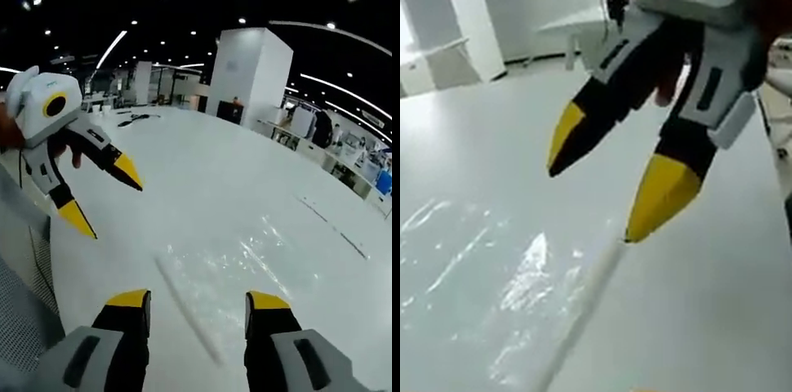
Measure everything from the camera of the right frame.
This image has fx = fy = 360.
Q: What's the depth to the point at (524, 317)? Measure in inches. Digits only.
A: 9.6
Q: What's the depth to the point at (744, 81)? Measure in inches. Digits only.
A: 6.8
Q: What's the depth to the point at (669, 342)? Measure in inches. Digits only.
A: 8.4
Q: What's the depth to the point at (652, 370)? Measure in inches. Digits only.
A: 7.8
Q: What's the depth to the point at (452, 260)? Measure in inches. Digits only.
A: 12.2
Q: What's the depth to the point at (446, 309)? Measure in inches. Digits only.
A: 10.1
